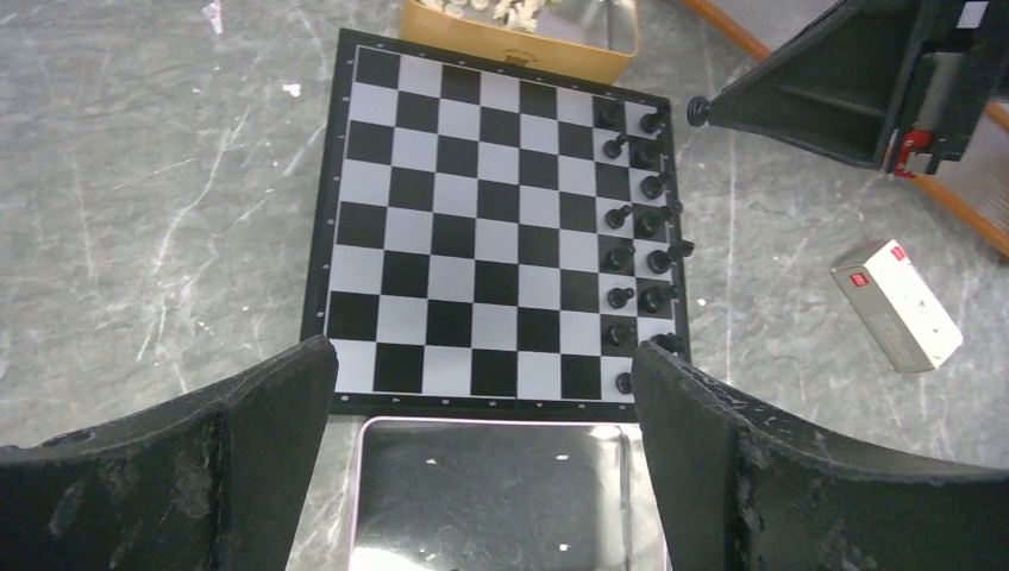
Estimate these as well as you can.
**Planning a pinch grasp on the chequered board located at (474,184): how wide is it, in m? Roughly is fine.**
approx. 0.24 m

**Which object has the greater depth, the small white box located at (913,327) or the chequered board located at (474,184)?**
the small white box

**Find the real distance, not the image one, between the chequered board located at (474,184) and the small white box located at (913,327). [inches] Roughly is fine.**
approx. 16 in

